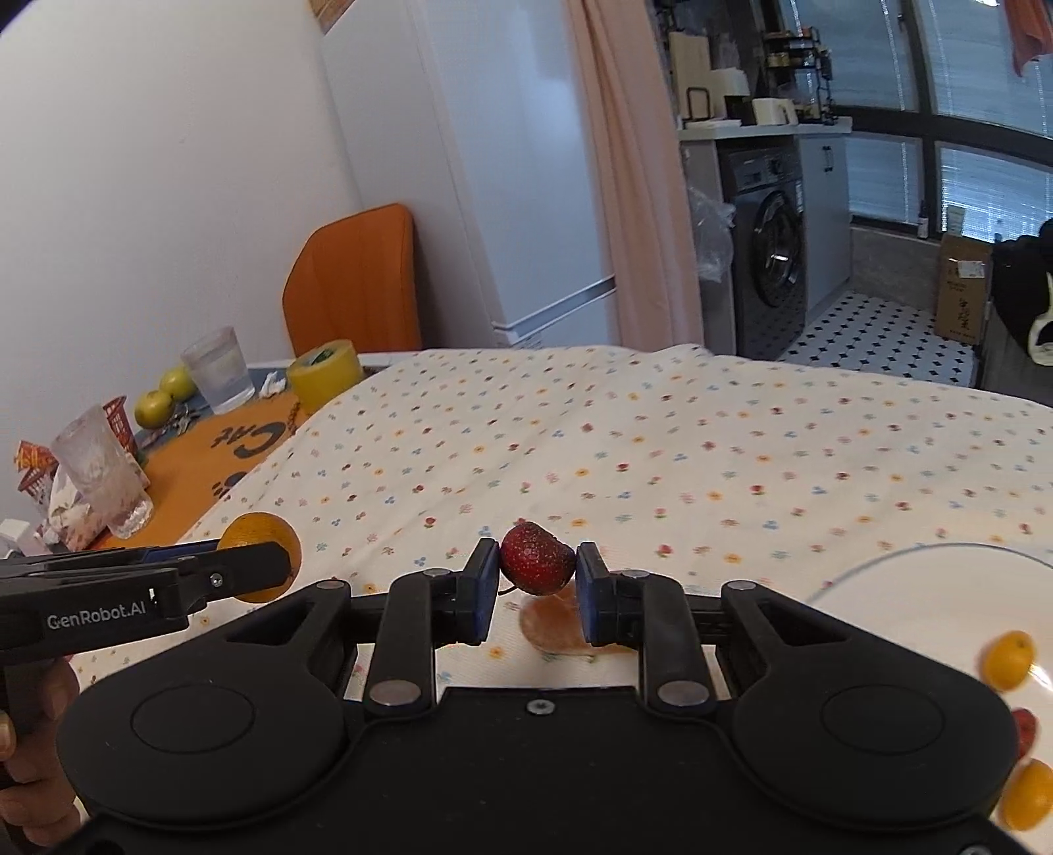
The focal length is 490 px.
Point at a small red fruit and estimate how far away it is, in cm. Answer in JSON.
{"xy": [535, 562], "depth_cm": 12.9}
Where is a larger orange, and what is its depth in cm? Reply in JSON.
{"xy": [257, 527], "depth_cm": 18.3}
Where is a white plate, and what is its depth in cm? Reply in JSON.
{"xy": [941, 601], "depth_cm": 14.2}
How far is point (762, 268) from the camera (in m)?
1.491
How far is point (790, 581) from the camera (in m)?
0.202
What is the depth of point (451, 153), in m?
0.791
